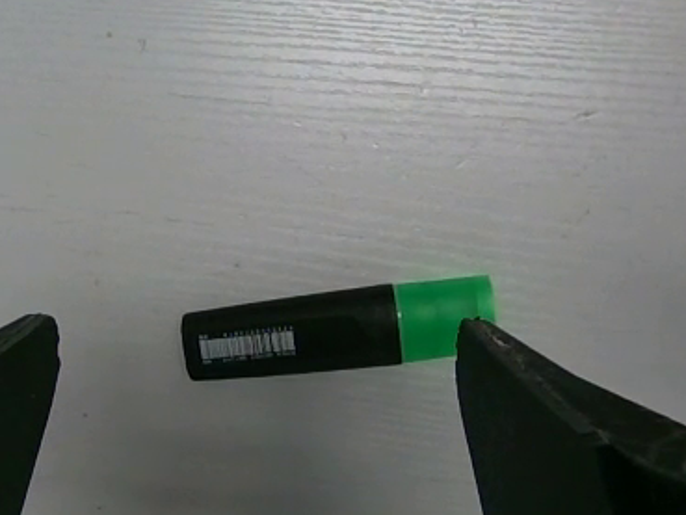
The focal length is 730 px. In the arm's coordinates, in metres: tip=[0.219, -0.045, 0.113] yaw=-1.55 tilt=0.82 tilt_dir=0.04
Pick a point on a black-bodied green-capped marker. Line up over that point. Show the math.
Black-bodied green-capped marker: at (341, 328)
Going straight down, the gripper lands at: (273, 277)
Error right in the picture ≈ 0.023 m
Error up in the picture ≈ -0.014 m
Picture right, in the arm's axes = (cos(yaw), sin(yaw)) = (cos(-1.55), sin(-1.55)) = (0.021, -1.000)
Picture up, in the arm's axes = (-sin(yaw), cos(yaw)) = (1.000, 0.021)
Move = error right × picture right + error up × picture up = 0.023 × (0.021, -1.000) + (-0.014) × (1.000, 0.021) = (-0.014, -0.023) m
Target = tip + move = (0.219, -0.045) + (-0.014, -0.023) = (0.205, -0.068) m
Distance to move = √((-0.014)² + (-0.023)²) = 0.027 m
Lined up before moving (within 0.02 m)? 0.027 ≥ 0.02, so no
